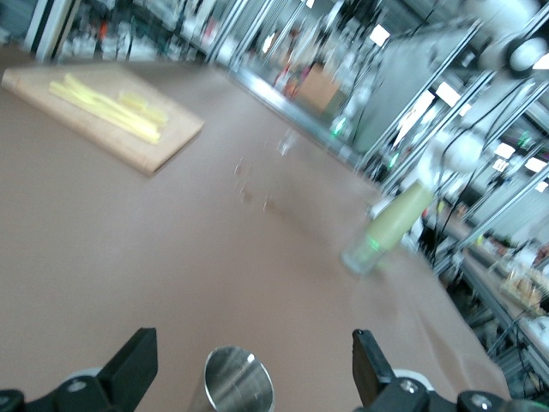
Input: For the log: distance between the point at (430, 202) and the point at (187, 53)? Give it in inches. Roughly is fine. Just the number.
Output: 52
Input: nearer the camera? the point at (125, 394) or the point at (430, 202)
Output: point at (125, 394)
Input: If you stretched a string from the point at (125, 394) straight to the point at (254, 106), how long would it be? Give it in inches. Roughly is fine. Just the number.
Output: 59
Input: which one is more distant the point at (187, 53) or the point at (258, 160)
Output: point at (187, 53)
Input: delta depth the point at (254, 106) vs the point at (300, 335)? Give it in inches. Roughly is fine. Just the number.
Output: 42
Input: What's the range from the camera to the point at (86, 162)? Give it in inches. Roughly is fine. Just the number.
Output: 18
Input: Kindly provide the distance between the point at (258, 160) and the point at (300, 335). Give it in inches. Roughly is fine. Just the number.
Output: 22
